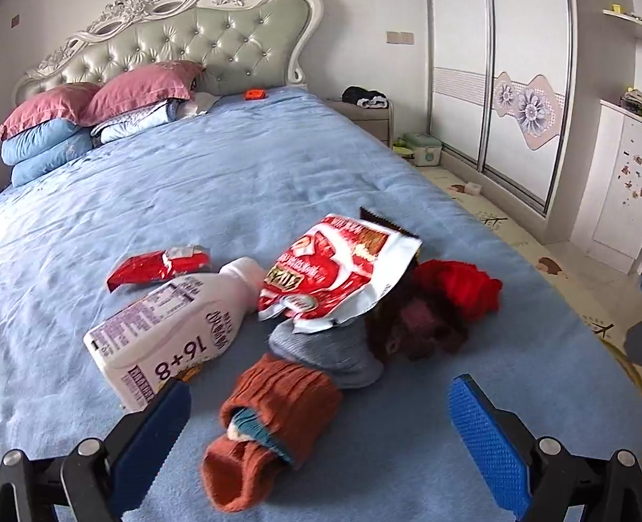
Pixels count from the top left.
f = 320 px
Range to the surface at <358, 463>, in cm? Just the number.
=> 14
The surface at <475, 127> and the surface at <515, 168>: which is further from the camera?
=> surface at <475, 127>
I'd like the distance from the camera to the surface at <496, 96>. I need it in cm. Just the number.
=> 137
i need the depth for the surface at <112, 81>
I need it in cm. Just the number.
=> 121
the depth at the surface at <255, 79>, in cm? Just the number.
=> 166
